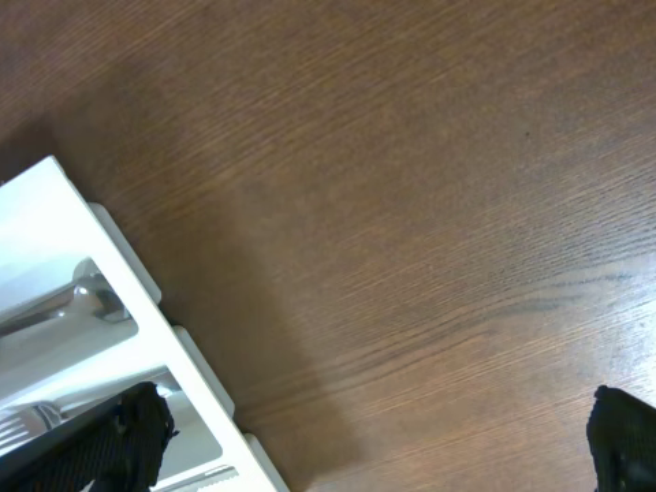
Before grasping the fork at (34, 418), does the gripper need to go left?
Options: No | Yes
Yes

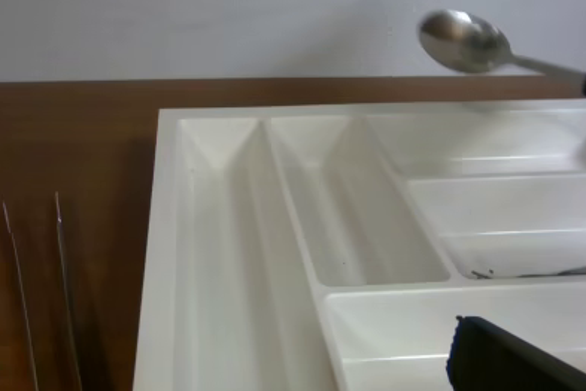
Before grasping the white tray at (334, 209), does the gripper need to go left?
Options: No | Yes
No

